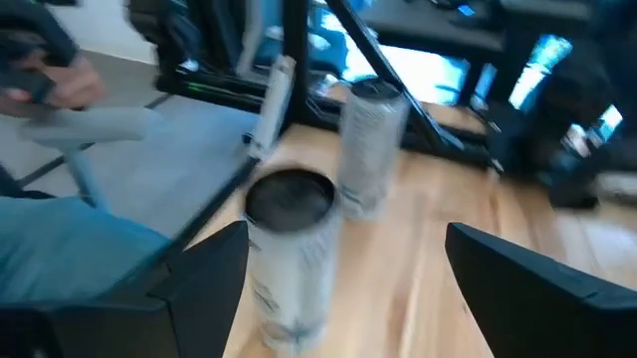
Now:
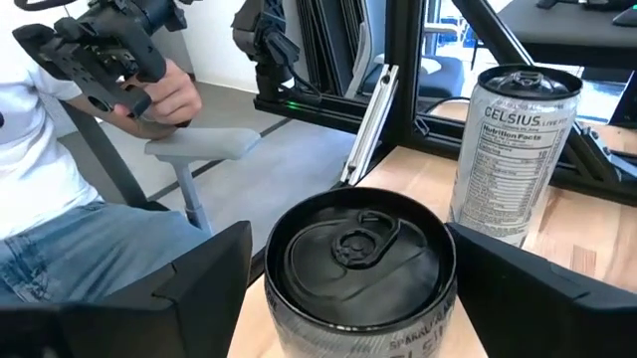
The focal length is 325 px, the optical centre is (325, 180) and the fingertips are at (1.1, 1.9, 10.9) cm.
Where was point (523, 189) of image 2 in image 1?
[379, 158]
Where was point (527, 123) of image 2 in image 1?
[378, 117]
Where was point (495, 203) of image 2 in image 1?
[364, 168]
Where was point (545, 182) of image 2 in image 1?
[394, 152]
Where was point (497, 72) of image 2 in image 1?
[361, 80]
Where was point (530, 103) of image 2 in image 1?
[379, 104]
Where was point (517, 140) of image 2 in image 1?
[373, 128]
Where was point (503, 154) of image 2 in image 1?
[366, 136]
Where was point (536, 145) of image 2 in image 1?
[384, 131]
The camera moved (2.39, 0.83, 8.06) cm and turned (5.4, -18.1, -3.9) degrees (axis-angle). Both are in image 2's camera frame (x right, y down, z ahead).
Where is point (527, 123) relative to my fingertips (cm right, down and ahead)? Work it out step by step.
Match in image 1: (378, 117)
Lens distortion: small
Without the rotation = (378, 117) rotated by (-5.4, 18.1, 3.9) degrees = (495, 151)
Parallax in x = 495 - 527 = -32 px
Pixels from centre = 495 - 325 = 170 px
Depth = (focal length * move right - pixels from centre * move ahead) / parallax = (325 * 2.39 - 170 * 8.06) / (-32) = (776.75 - 1370.2) / (-32) = -593.45 / (-32) = 18.5 cm
Right of the camera = (x - centre x) * depth / focal length = (527 - 325) * 18.5 / 325 = 11.5 cm
Down from the camera = (y - centre y) * depth / focal length = (123 - 180) * 18.5 / 325 = -3.2 cm
From the fingertips = (right, down, depth) - fingertips = (11.5, -3.2, 18.5) - (1.1, 1.9, 10.9) = (10.4, -5.1, 7.6) cm
Between the fingers? no
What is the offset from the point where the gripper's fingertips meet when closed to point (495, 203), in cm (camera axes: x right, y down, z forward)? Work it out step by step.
Match in image 1: (364, 168)
Lens distortion: small, but the parallax is too slight for a reliable depth
Depth ~ 21.3 cm
Right of the camera = (x - centre x) * depth / focal length = (495 - 325) * 21.3 / 325 = 11.1 cm
Down from the camera = (y - centre y) * depth / focal length = (203 - 180) * 21.3 / 325 = 1.5 cm
From the fingertips = (right, down, depth) - fingertips = (11.1, 1.5, 21.3) - (1.1, 1.9, 10.9) = (10.0, -0.4, 10.4) cm
Between the fingers? no
